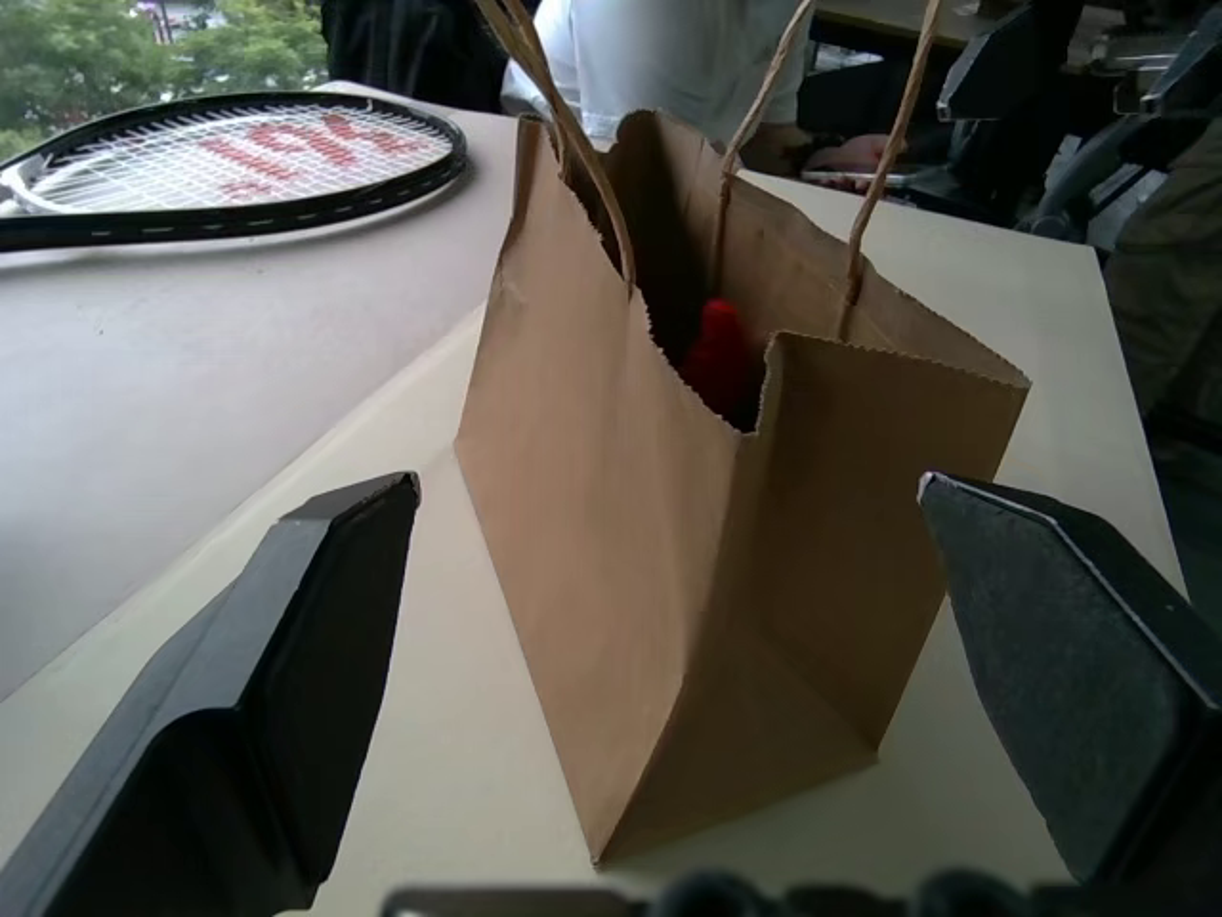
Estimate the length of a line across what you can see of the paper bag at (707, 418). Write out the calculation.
Physical span ≈ 17.8 cm
Edge pixels: (563, 765), (795, 210)
Span in the image = √((795 − 563)² + (765 − 210)²) = 602 px
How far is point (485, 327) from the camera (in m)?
0.317
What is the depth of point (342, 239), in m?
0.512
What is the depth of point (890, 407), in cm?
14.7
